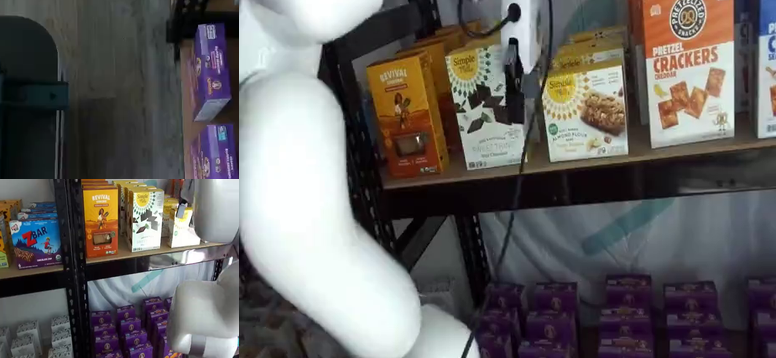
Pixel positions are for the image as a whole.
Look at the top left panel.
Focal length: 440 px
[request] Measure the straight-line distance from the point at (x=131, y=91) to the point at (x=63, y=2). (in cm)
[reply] The estimated distance from the point at (x=63, y=2) to the point at (x=131, y=91) is 27.9 cm.
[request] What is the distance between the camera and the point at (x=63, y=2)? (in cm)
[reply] Relative to the camera, the point at (x=63, y=2) sits at a depth of 110.8 cm.
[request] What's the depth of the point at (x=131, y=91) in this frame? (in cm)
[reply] Relative to the camera, the point at (x=131, y=91) sits at a depth of 103.9 cm.
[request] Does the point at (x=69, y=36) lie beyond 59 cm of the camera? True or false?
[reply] true
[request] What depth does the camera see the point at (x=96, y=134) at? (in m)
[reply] The point at (x=96, y=134) lies at roughly 1.020 m from the camera.
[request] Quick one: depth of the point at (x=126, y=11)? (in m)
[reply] The camera is separated from the point at (x=126, y=11) by 1.096 m.
